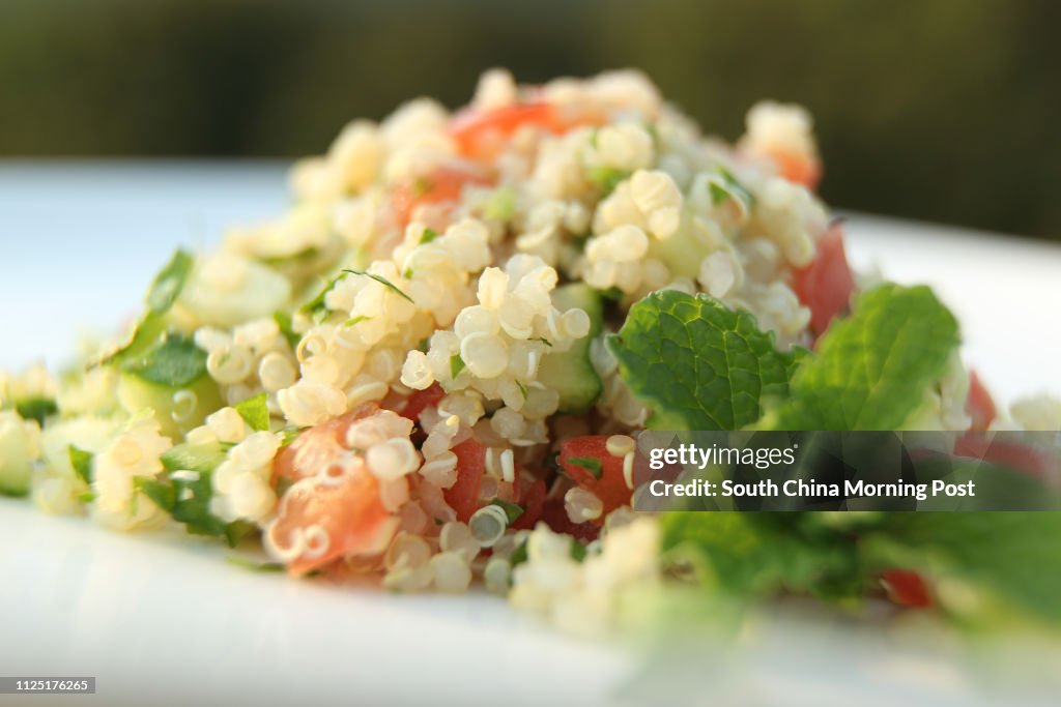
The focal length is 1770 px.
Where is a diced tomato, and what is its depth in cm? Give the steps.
Pixel: (503, 125)
Opposite edges: (451, 135), (585, 117)
Size in the image = √((585 - 451)² + (135 - 117)²) = 135 px
Actual size ≈ 1.0 cm
Distance = focal length · actual size / size in the image = 1770 · 1.0 / 135 = 13.1 cm
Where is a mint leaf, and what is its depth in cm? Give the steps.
Pixel: (764, 555)
Opposite edges: (662, 537), (868, 569)
Size in the image = √((868 - 662)² + (569 - 537)²) = 208 px
Actual size ≈ 1.1 cm
Distance = focal length · actual size / size in the image = 1770 · 1.1 / 208 = 9.4 cm
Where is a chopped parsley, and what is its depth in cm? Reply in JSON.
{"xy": [381, 282], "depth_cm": 10.7}
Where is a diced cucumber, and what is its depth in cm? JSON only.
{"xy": [577, 356], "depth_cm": 10.8}
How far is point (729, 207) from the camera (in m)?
0.119
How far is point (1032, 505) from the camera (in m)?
0.097
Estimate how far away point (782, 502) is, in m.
0.100
